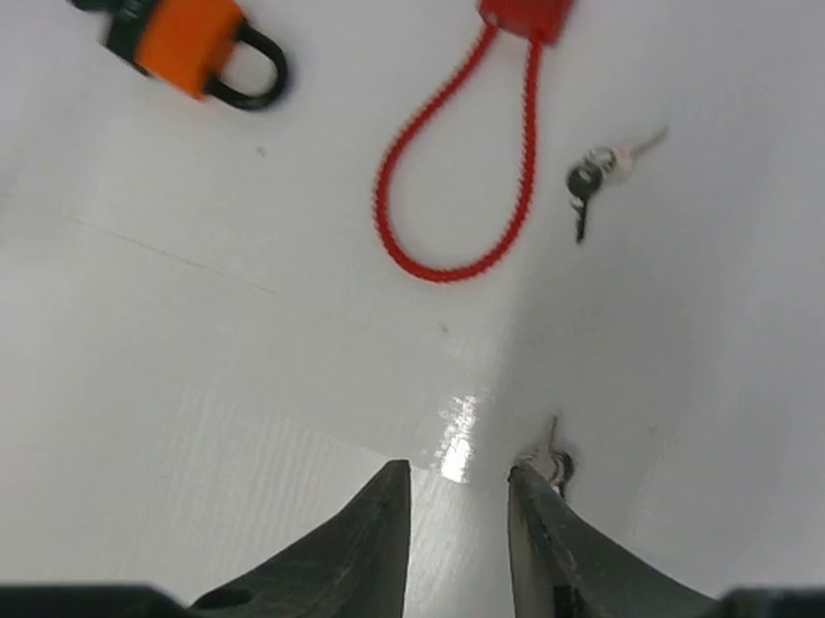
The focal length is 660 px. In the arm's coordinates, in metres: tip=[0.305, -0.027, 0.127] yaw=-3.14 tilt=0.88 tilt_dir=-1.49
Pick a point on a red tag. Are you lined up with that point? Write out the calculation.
Red tag: at (532, 10)
Where the gripper would land if it went straight down: (491, 444)
Gap right in the image: about 0.018 m
Gap up in the image: about 0.168 m
Image right, in the arm's axes = (cos(yaw), sin(yaw)) = (cos(-3.14), sin(-3.14)) = (-1.000, -0.002)
Image up, in the arm's axes = (-sin(yaw), cos(yaw)) = (0.002, -1.000)
Move = gap right * image right + gap up * image up = 0.018 * (-1.000, -0.002) + 0.168 * (0.002, -1.000) = (-0.018, -0.168) m
Goal = tip + move = (0.305, -0.027) + (-0.018, -0.168) = (0.287, -0.195) m
Distance to move = sqrt((-0.018)^2 + (-0.168)^2) = 0.169 m
Lined up (within 0.02 m)? 0.169 >= 0.02, so no
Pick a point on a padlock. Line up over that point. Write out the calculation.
Padlock: at (177, 34)
Where the gripper would land if it went straight down: (491, 444)
Gap right in the image: about -0.125 m
Gap up in the image: about 0.166 m
Image right, in the arm's axes = (cos(yaw), sin(yaw)) = (cos(-3.14), sin(-3.14)) = (-1.000, -0.002)
Image up, in the arm's axes = (-sin(yaw), cos(yaw)) = (0.002, -1.000)
Move = gap right * image right + gap up * image up = -0.125 * (-1.000, -0.002) + 0.166 * (0.002, -1.000) = (0.125, -0.166) m
Goal = tip + move = (0.305, -0.027) + (0.125, -0.166) = (0.430, -0.193) m
Distance to move = sqrt(0.125^2 + (-0.166)^2) = 0.208 m
Lined up to begin with (within 0.02 m)? 0.208 >= 0.02, so no
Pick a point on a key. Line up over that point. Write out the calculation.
Key: at (585, 177)
Where the gripper would land if it went straight down: (491, 444)
Gap right in the image: about 0.039 m
Gap up in the image: about 0.108 m
Image right, in the arm's axes = (cos(yaw), sin(yaw)) = (cos(-3.14), sin(-3.14)) = (-1.000, -0.002)
Image up, in the arm's axes = (-sin(yaw), cos(yaw)) = (0.002, -1.000)
Move = gap right * image right + gap up * image up = 0.039 * (-1.000, -0.002) + 0.108 * (0.002, -1.000) = (-0.039, -0.108) m
Goal = tip + move = (0.305, -0.027) + (-0.039, -0.108) = (0.266, -0.135) m
Distance to move = sqrt((-0.039)^2 + (-0.108)^2) = 0.115 m
Lined up to begin with (within 0.02 m)? 0.115 >= 0.02, so no
